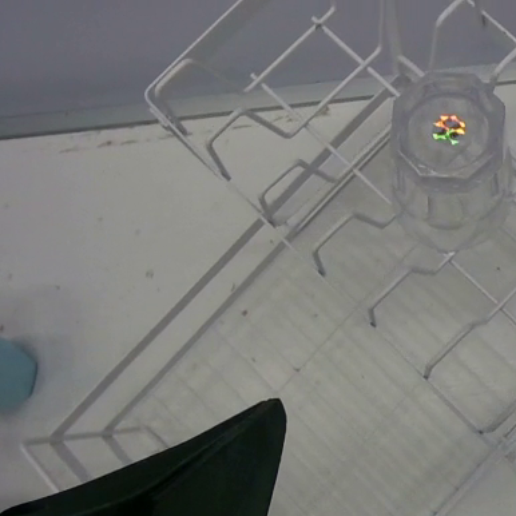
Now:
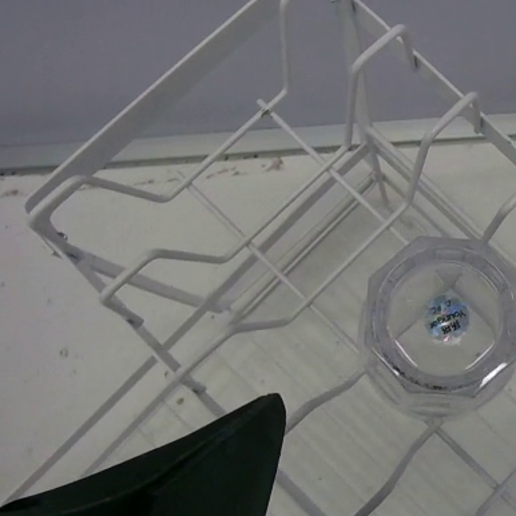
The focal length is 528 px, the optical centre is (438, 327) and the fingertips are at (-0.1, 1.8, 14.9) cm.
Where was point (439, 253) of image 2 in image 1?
[443, 87]
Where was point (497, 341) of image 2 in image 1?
[488, 146]
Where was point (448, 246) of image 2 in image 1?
[452, 81]
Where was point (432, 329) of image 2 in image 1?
[440, 138]
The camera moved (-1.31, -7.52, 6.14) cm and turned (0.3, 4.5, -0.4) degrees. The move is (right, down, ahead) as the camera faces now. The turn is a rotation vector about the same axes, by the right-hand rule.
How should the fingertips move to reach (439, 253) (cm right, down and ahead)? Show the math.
In image 1: (443, 87)
Lens distortion: small
With the camera's turn undone = (443, 87) rotated by (-0.3, -4.5, 0.4) degrees = (403, 90)
Parallax in y = 90 - 253 = -163 px
Pixels from centre = 90 - 327 = -237 px
Depth = (focal length · move down - pixels from centre · move ahead) / parallax = (528 · (-7.52) - (-237) · 6.14) / (-163) = (-3970.56 - (-1455.18)) / (-163) = -2515.38 / (-163) = 15.4 cm
Right of the camera = (x - centre x) · depth / focal length = (439 - 438) · 15.4 / 528 = 0.0 cm
Down from the camera = (y - centre y) · depth / focal length = (253 - 327) · 15.4 / 528 = -2.2 cm
From the fingertips = (right, down, depth) - fingertips = (0.0, -2.2, 15.4) - (-0.1, 1.8, 14.9) = (0.1, -4.0, 0.5) cm
Would the fingertips close on that exact spot? no
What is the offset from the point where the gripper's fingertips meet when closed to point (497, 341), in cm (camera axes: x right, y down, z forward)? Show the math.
In image 1: (488, 146)
Lens distortion: small
With the camera's turn undone = (488, 146) rotated by (-0.3, -4.5, 0.4) degrees = (448, 150)
Parallax in y = 150 - 341 = -191 px
Pixels from centre = 150 - 327 = -177 px
Depth = (focal length · move down - pixels from centre · move ahead) / parallax = (528 · (-7.52) - (-177) · 6.14) / (-191) = (-3970.56 - (-1086.78)) / (-191) = -2883.78 / (-191) = 15.1 cm
Right of the camera = (x - centre x) · depth / focal length = (497 - 438) · 15.1 / 528 = 1.7 cm
Down from the camera = (y - centre y) · depth / focal length = (341 - 327) · 15.1 / 528 = 0.4 cm
From the fingertips = (right, down, depth) - fingertips = (1.7, 0.4, 15.1) - (-0.1, 1.8, 14.9) = (1.8, -1.4, 0.2) cm
Would the fingertips close on that exact spot? maybe
